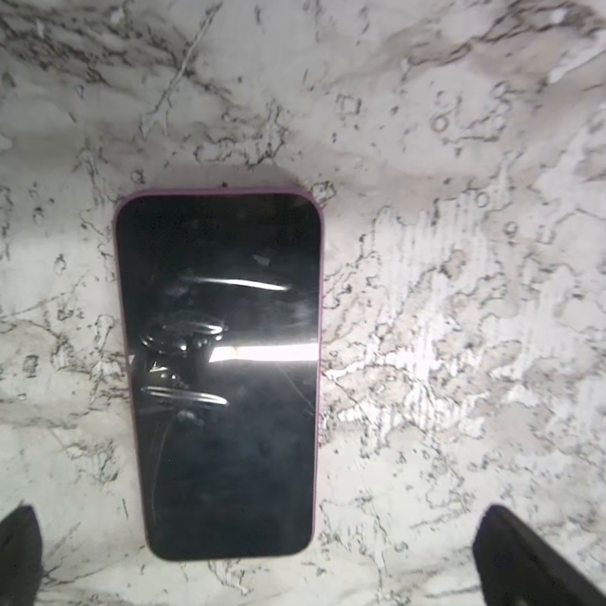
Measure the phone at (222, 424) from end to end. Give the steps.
Actual size ≈ 14.3 cm
Opposite edges: (217, 192), (226, 558)
Size in the image = √((226 - 217)² + (558 - 192)²) = 366 px
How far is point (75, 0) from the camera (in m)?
0.14
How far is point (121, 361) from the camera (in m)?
0.17
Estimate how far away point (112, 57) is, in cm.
14.4
